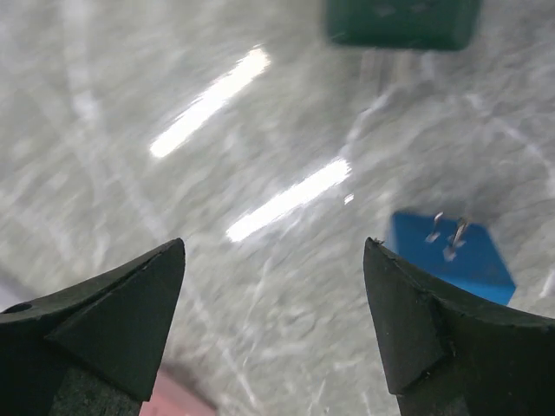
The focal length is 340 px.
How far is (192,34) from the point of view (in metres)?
0.192

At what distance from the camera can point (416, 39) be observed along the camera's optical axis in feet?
0.565

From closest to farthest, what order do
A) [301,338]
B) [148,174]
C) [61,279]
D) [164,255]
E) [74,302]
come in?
[74,302], [164,255], [148,174], [301,338], [61,279]

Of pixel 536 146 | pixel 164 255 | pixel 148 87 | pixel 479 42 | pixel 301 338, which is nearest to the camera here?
pixel 164 255

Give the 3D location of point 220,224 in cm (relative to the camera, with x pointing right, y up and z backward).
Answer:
(-4.8, -1.3, -25.9)

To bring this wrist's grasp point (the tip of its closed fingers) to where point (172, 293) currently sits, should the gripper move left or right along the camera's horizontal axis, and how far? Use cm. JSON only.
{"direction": "left", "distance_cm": 3.9}

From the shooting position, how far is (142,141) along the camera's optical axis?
235 mm

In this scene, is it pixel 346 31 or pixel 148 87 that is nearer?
pixel 346 31

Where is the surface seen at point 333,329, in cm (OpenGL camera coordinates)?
(4.3, -10.8, -29.6)

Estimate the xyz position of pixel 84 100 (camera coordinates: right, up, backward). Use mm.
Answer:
(-135, 71, -227)

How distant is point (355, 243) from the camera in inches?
9.63

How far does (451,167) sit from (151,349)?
18.5 cm

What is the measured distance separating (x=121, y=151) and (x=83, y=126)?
0.031 m

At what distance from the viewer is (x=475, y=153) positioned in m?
0.196

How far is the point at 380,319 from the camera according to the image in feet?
0.402

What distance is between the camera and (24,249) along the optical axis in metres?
0.322

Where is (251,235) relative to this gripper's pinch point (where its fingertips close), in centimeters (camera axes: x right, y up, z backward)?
(-1.9, -0.3, -11.0)

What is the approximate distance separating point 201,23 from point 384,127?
11.9 centimetres

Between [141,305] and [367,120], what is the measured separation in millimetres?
154

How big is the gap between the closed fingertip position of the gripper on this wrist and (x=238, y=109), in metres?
0.102

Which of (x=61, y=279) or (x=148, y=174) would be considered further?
(x=61, y=279)

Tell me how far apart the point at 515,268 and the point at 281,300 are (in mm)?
175

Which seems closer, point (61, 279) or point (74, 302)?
point (74, 302)

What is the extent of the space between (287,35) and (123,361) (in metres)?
0.169

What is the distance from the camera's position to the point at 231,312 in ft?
1.019

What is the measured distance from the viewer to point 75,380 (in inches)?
2.96

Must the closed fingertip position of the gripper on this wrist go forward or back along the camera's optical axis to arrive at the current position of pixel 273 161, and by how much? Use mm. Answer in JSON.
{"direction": "forward", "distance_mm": 75}
